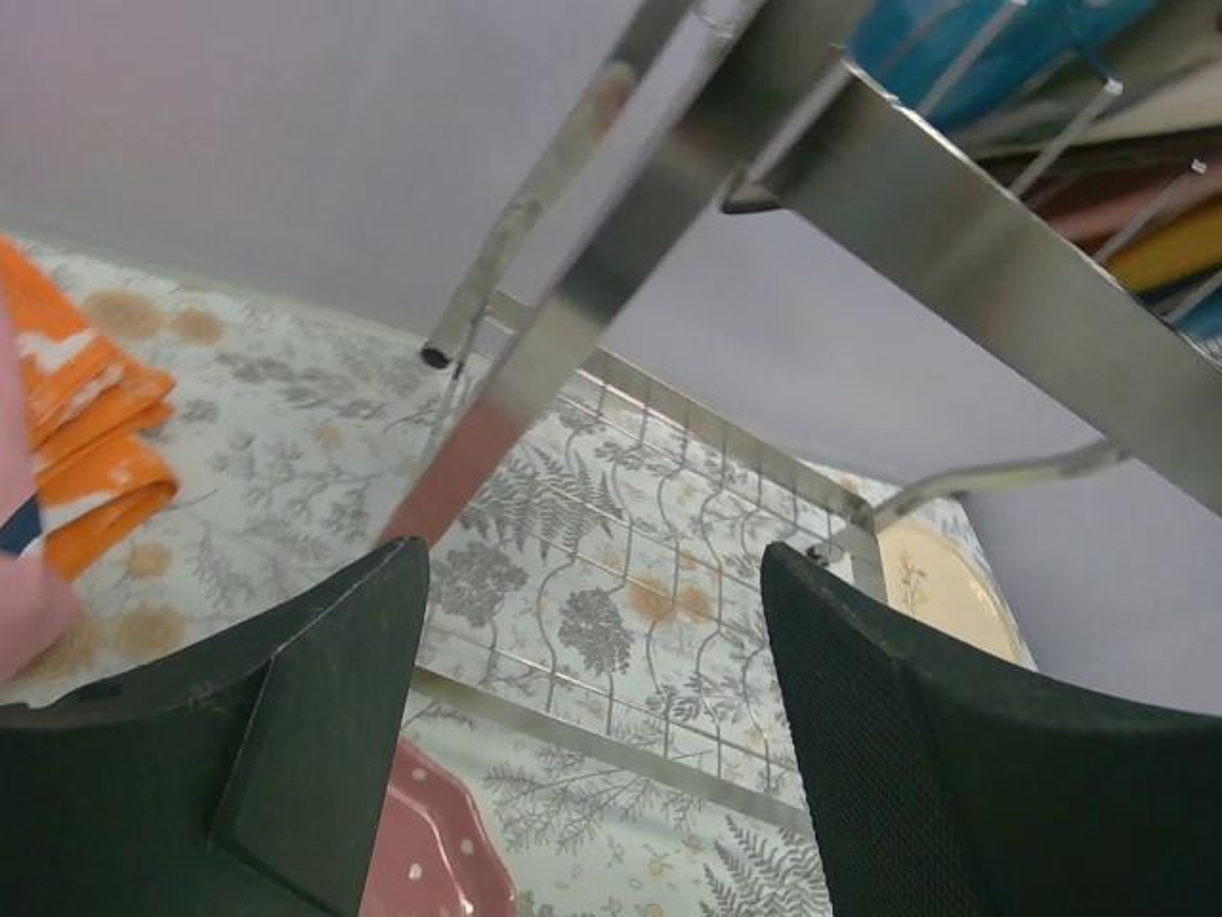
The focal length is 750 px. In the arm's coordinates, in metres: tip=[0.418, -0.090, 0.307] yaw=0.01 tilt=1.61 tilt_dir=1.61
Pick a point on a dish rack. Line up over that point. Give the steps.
Dish rack: at (774, 125)
Where the gripper would land: (242, 873)
Gap right in the picture ≈ 0.003 m
Gap up in the picture ≈ 0.071 m
Picture right, in the arm's axes = (cos(yaw), sin(yaw)) = (cos(0.01), sin(0.01)) = (1.000, 0.010)
Picture up, in the arm's axes = (-sin(yaw), cos(yaw)) = (-0.010, 1.000)
Move = gap right × picture right + gap up × picture up = 0.003 × (1.000, 0.010) + 0.071 × (-0.010, 1.000) = (0.002, 0.071) m
Goal = tip + move = (0.418, -0.090) + (0.002, 0.071) = (0.420, -0.019) m
Length of the move = √(0.002² + 0.071²) = 0.071 m
Lined up already (within 0.02 m)? 0.071 ≥ 0.02, so no
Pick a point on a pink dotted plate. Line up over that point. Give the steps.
Pink dotted plate: at (434, 868)
Where the gripper would land: (242, 873)
Gap right in the picture ≈ 0.077 m
Gap up in the picture ≈ 0.006 m
Picture right, in the arm's axes = (cos(yaw), sin(yaw)) = (cos(0.01), sin(0.01)) = (1.000, 0.010)
Picture up, in the arm's axes = (-sin(yaw), cos(yaw)) = (-0.010, 1.000)
Move = gap right × picture right + gap up × picture up = 0.077 × (1.000, 0.010) + 0.006 × (-0.010, 1.000) = (0.077, 0.007) m
Goal = tip + move = (0.418, -0.090) + (0.077, 0.007) = (0.495, -0.083) m
Length of the move = √(0.077² + 0.007²) = 0.077 m
Lined up already (within 0.02 m)? 0.077 ≥ 0.02, so no
